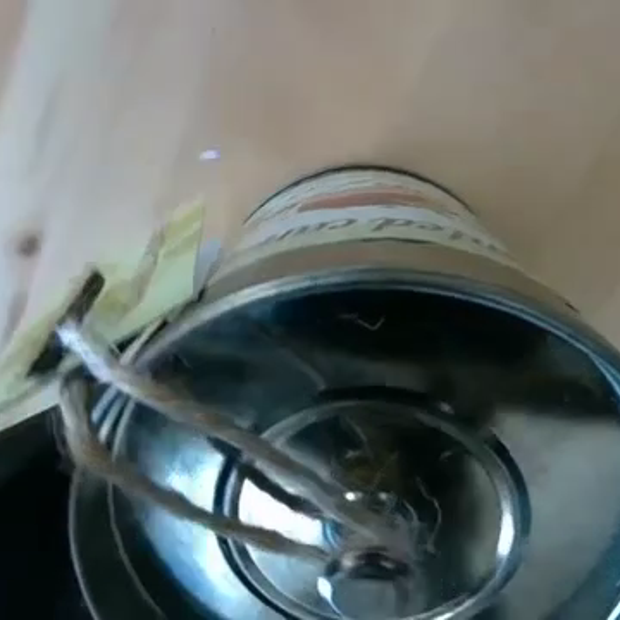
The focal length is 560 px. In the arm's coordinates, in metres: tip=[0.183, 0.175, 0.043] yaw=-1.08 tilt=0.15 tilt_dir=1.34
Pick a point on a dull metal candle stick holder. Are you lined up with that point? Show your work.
Dull metal candle stick holder: at (407, 414)
Where the gripper would land: (358, 412)
Offset right in the picture ≈ 0.007 m
Offset up in the picture ≈ 0.017 m
Picture right, in the arm's axes = (cos(yaw), sin(yaw)) = (cos(-1.08), sin(-1.08)) = (0.471, -0.882)
Picture up, in the arm's axes = (-sin(yaw), cos(yaw)) = (0.882, 0.471)
Move = offset right × picture right + offset up × picture up = 0.007 × (0.471, -0.882) + 0.017 × (0.882, 0.471) = (0.018, 0.002) m
New position = tip + move = (0.183, 0.175) + (0.018, 0.002) = (0.201, 0.177) m
Distance to move = √(0.018² + 0.002²) = 0.018 m
Lined up (within 0.02 m)? 0.018 < 0.02, so yes
